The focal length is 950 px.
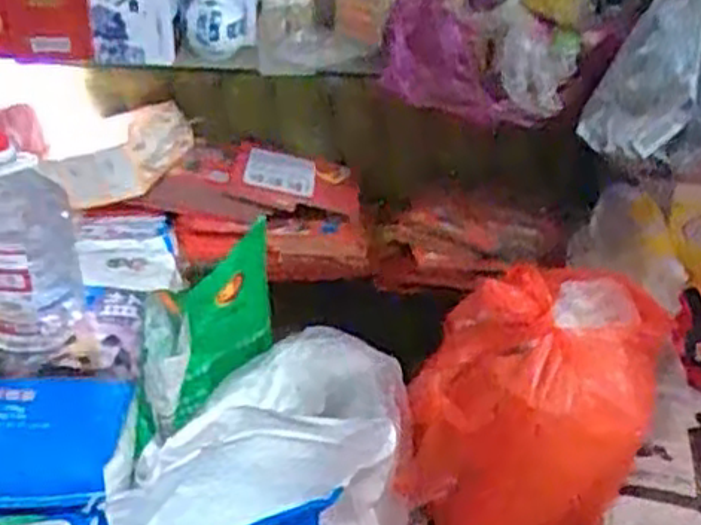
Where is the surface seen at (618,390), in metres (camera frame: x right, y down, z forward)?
(0.352, 0.168, 1.250)

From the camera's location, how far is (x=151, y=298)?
1.440 meters

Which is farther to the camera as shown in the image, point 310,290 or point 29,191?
point 310,290

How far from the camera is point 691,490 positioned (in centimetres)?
139.7

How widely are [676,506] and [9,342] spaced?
3.311 feet

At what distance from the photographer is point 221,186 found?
176.8 cm

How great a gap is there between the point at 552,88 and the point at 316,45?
44.6 cm

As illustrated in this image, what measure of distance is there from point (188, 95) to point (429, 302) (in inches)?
23.45

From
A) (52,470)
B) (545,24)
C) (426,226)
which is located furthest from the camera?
(426,226)

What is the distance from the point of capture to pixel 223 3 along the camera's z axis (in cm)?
161.8

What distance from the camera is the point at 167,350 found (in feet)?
4.429

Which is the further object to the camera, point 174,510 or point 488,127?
point 488,127

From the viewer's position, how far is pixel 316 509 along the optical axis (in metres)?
1.076

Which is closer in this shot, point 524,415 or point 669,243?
point 524,415

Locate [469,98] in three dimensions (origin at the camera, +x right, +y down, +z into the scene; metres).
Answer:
(0.193, -0.265, 1.523)

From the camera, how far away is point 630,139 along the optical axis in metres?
1.465

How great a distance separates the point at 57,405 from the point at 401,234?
672 millimetres

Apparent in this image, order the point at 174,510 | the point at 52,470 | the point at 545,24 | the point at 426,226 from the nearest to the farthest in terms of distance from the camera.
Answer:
the point at 174,510, the point at 52,470, the point at 545,24, the point at 426,226

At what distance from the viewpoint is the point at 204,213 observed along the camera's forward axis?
1.785 metres

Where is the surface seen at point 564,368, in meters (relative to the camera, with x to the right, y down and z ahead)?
(0.284, 0.140, 1.258)

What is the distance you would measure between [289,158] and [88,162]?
1.283 feet

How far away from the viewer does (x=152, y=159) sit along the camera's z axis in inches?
69.11

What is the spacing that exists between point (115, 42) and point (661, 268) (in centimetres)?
98.8
